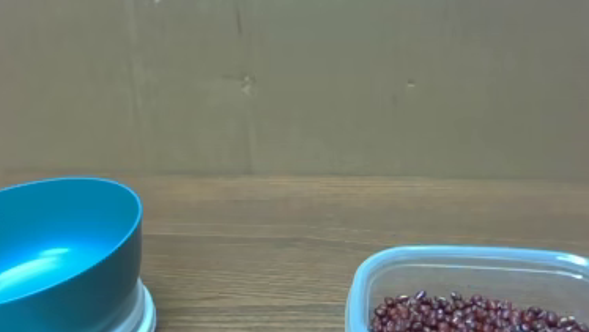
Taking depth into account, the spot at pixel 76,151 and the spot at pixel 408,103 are 18 inches apart.
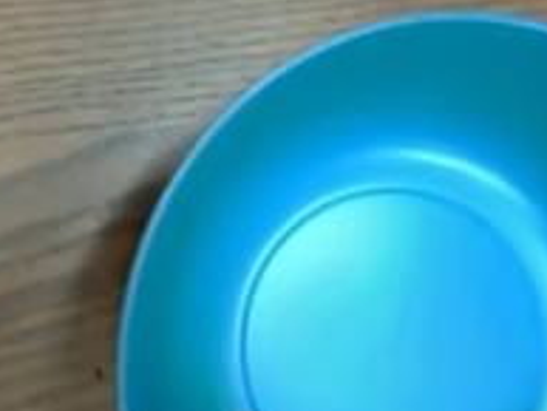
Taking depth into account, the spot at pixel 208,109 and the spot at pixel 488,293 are 4 inches apart.
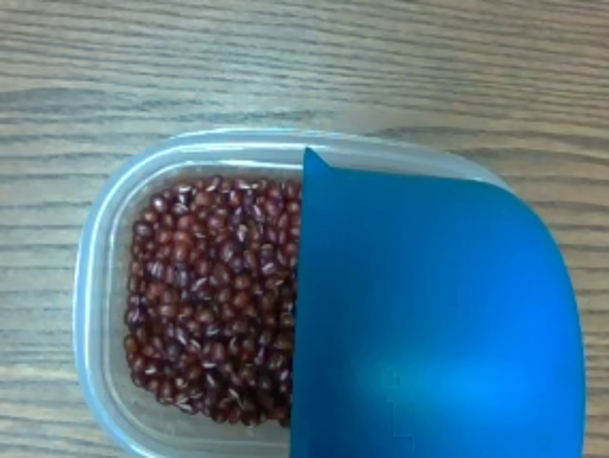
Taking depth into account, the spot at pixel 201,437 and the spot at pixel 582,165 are 8 inches apart.
